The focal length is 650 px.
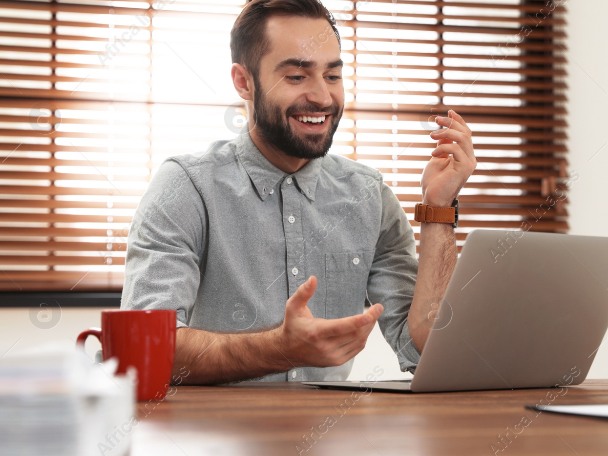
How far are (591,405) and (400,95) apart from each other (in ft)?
6.01

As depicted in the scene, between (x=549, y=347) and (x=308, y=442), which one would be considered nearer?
(x=308, y=442)

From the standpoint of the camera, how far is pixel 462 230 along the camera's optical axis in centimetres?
237

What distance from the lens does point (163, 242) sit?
1.27m

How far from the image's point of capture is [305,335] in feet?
2.98

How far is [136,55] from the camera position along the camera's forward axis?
2.19m

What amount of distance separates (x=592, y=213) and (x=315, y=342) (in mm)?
1860

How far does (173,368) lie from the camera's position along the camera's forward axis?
107 centimetres

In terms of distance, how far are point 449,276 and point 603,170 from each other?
1.43m

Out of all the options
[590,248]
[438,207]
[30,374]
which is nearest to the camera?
[30,374]

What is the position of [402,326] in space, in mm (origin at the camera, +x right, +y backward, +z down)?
(210, -1377, 211)

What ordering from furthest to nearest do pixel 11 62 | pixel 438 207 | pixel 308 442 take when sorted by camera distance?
1. pixel 11 62
2. pixel 438 207
3. pixel 308 442

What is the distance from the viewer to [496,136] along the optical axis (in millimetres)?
2438

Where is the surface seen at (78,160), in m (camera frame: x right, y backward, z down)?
(-0.73, -2.14, -0.22)

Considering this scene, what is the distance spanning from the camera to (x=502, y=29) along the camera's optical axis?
2.46 metres

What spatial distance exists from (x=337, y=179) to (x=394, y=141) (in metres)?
0.84

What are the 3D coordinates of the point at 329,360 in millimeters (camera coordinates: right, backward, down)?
(38, -939, 191)

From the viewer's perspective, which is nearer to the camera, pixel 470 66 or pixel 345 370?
pixel 345 370

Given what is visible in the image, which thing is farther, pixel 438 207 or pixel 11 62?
pixel 11 62

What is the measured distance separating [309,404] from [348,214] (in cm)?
82

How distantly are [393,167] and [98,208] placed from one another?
1.02 meters

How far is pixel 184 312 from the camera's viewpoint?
1.19 m

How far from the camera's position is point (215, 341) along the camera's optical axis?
1077 millimetres
